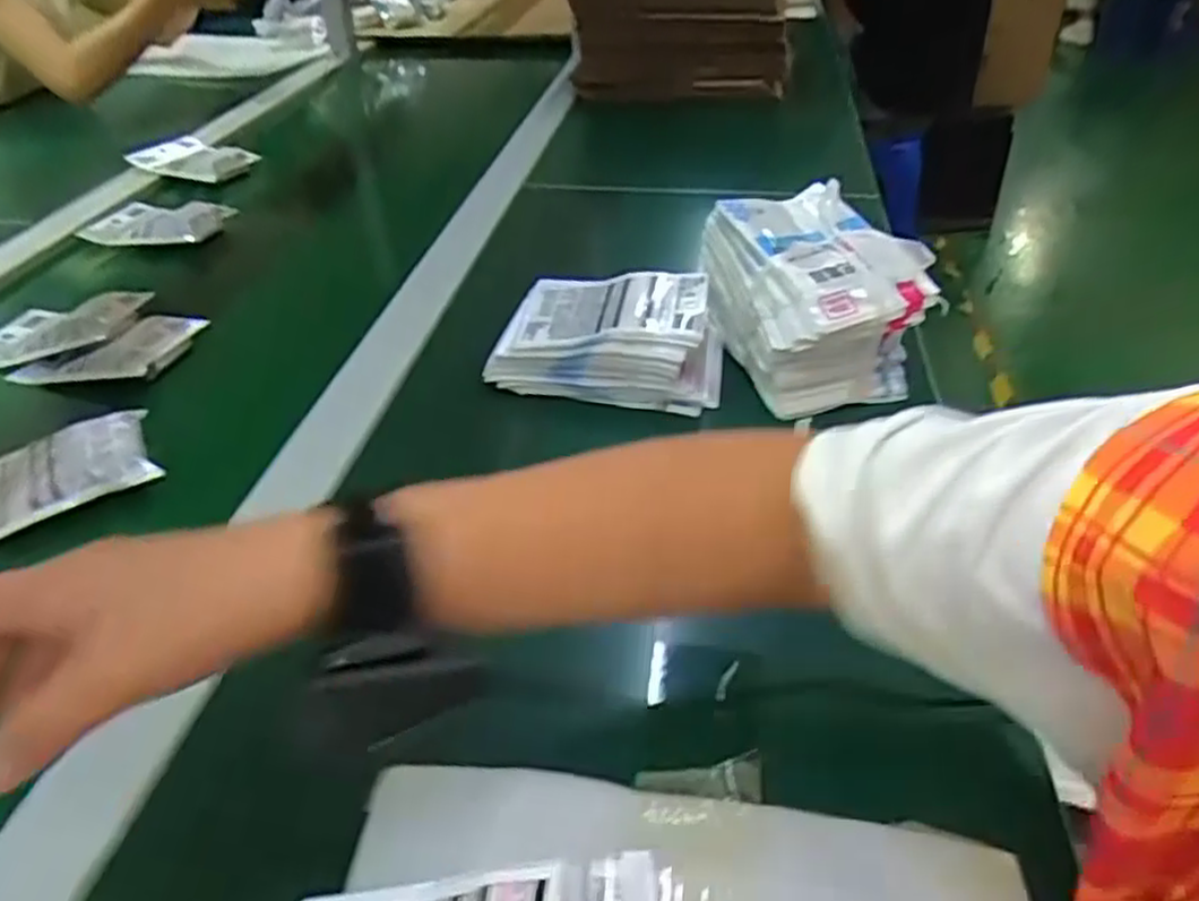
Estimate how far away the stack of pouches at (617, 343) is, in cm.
64.8
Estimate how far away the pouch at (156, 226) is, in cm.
89.6
